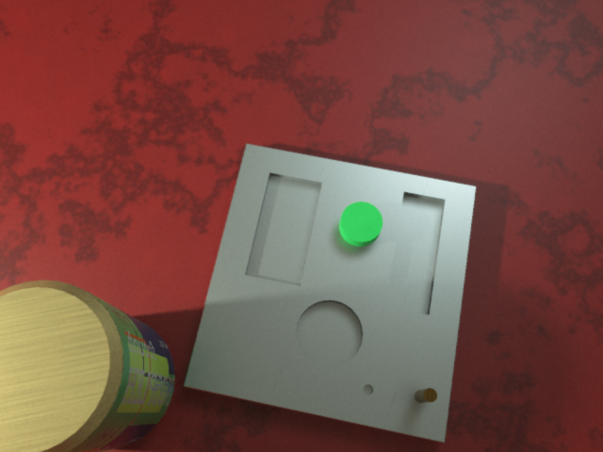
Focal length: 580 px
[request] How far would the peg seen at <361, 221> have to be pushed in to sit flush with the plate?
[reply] about 1.0 cm
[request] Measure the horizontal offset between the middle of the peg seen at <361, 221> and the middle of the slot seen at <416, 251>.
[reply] about 3.7 cm
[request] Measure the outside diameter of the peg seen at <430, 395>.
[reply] about 0.7 cm
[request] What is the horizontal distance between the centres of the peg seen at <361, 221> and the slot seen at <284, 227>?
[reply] about 4.6 cm
